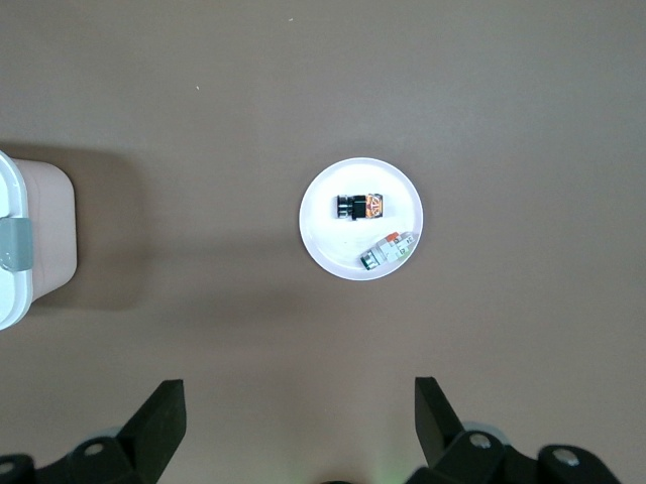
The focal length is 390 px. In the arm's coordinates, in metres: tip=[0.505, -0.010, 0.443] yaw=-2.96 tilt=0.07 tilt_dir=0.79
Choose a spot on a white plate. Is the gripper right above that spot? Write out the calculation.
White plate: at (335, 241)
Where the gripper would land: (332, 236)
Gap right in the image ≈ 0.005 m
Gap up in the image ≈ -0.008 m
Image right, in the arm's axes = (cos(yaw), sin(yaw)) = (cos(-2.96), sin(-2.96)) = (-0.984, -0.181)
Image up, in the arm's axes = (-sin(yaw), cos(yaw)) = (0.181, -0.984)
Move = gap right × image right + gap up × image up = 0.005 × (-0.984, -0.181) + (-0.008) × (0.181, -0.984) = (-0.006, 0.007) m
New position = tip + move = (0.505, -0.010) + (-0.006, 0.007) = (0.499, -0.003) m
Length of the move = √((-0.006)² + 0.007²) = 0.009 m
Lined up (within 0.02 m)? 0.009 < 0.02, so yes
